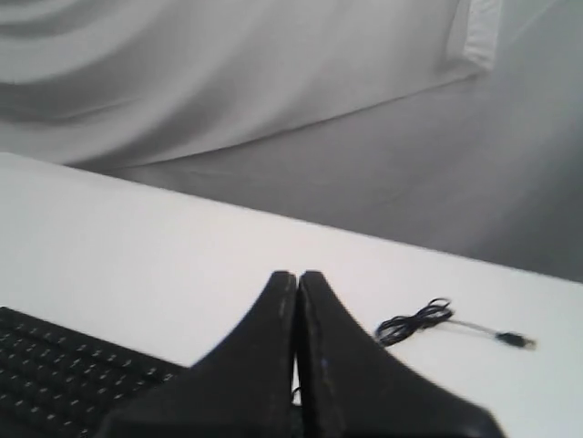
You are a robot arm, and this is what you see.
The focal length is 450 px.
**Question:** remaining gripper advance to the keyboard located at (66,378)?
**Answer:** Around 24.8 cm to go.

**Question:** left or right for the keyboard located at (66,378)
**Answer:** My answer: left.

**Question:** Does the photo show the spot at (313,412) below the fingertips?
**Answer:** Yes.

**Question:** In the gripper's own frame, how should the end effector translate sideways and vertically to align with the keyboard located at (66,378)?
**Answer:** It's 21.3 cm to the left and 23.5 cm down in the gripper's frame.

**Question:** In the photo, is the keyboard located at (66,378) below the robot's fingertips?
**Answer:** Yes.

